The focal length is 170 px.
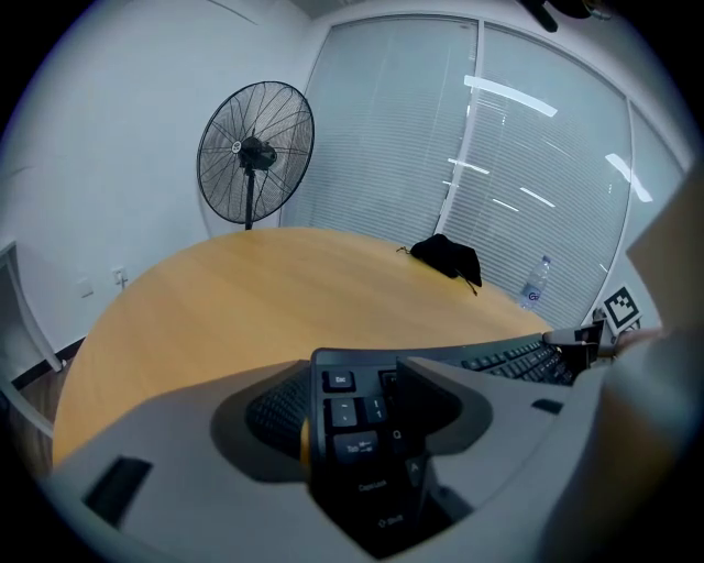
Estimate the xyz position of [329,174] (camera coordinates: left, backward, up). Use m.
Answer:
(0.144, -0.902, 0.660)

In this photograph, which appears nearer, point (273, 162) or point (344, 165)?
point (273, 162)

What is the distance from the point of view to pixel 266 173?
0.77 m

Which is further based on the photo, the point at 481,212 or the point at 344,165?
the point at 344,165

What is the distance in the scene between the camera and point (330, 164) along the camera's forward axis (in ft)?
2.88

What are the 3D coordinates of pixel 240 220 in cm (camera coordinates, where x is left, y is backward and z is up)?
(63.4, -79.9, 35.0)

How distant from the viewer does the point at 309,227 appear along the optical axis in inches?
42.28

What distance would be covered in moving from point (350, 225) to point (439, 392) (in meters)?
0.97

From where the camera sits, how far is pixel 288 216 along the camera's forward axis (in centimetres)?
112.6

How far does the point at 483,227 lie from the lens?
0.65 meters

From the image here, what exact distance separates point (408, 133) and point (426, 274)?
77.7cm

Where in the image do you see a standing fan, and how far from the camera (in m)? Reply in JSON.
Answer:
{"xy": [255, 154], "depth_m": 0.658}

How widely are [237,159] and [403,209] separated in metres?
0.91

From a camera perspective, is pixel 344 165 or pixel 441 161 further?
pixel 344 165

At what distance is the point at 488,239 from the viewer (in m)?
0.66

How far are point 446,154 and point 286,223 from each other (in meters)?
1.10

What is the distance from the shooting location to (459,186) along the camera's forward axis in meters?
0.64

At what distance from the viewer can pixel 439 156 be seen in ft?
2.09
